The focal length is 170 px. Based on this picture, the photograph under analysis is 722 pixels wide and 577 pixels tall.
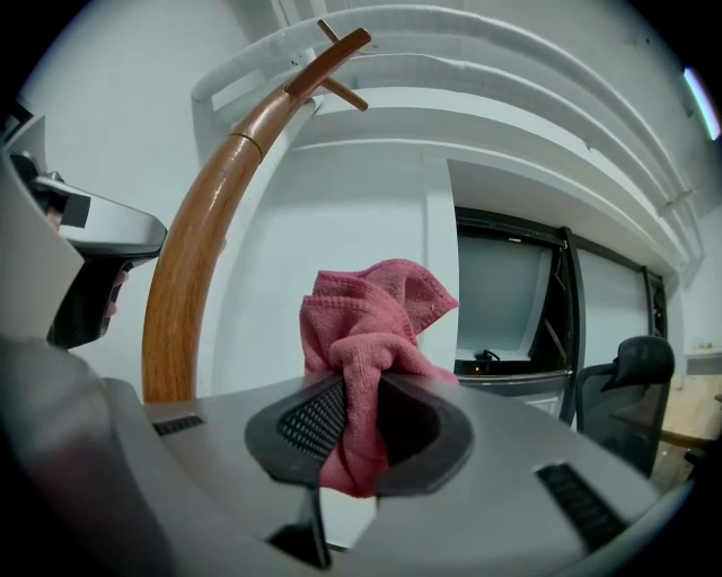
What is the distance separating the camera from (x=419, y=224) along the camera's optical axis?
0.498 meters

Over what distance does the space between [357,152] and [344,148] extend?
77 mm

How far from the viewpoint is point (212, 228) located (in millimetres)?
67

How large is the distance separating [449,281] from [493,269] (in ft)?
1.879

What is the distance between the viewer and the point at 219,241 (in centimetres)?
7.4

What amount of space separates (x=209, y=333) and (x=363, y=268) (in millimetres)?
442

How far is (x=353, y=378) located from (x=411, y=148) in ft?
2.732

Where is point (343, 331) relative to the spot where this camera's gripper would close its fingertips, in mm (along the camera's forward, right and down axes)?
(1, -5, -24)

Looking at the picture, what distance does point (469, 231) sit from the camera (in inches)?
28.72

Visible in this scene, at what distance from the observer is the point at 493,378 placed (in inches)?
22.63

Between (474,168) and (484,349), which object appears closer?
(474,168)

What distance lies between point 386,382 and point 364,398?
1.6 cm

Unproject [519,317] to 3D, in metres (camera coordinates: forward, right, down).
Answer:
(0.789, 0.935, 0.179)

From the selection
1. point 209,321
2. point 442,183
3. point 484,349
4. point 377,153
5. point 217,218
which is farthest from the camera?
point 484,349

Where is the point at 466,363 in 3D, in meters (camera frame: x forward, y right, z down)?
(0.855, 0.609, 0.448)

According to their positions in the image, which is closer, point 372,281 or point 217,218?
point 217,218

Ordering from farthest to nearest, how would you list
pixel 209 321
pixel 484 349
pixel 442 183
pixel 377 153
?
pixel 484 349 > pixel 377 153 > pixel 442 183 > pixel 209 321

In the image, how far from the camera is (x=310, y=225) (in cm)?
55.9

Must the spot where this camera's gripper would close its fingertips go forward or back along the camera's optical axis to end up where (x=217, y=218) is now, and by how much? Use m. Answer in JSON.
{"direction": "back", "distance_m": 0.038}

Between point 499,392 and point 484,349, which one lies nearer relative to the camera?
point 499,392

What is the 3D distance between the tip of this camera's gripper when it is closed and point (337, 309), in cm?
4.0

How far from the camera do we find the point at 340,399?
8.5cm

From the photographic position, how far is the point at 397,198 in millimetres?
532

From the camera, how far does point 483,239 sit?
73.7 cm

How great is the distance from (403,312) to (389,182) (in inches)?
23.78

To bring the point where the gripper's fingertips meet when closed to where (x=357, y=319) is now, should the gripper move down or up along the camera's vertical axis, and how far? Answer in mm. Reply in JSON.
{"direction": "up", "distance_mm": 33}

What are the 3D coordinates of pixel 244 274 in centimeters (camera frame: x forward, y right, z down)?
(55.6, -44.2, -4.8)
